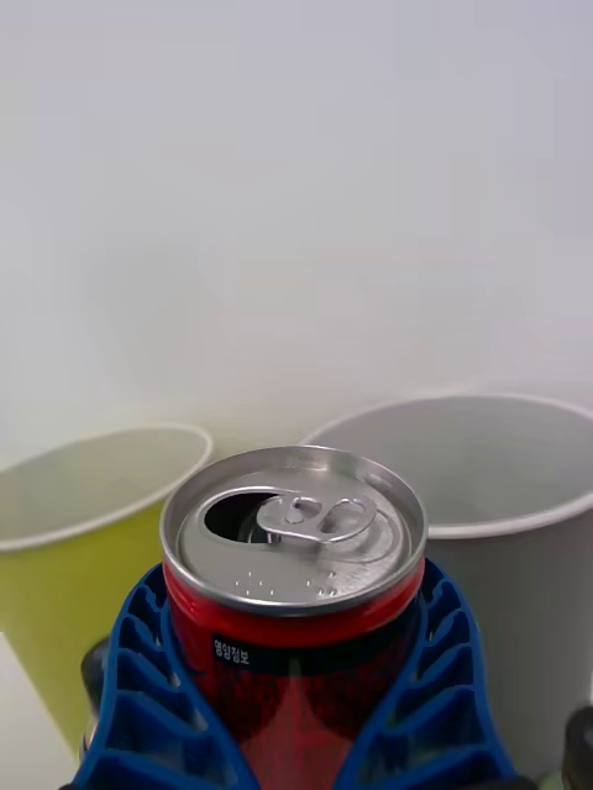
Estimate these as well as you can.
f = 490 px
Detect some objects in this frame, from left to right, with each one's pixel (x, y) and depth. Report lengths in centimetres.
- yellow-green bucket: [79, 520], 42.5 cm
- gray bucket: [503, 483], 38.4 cm

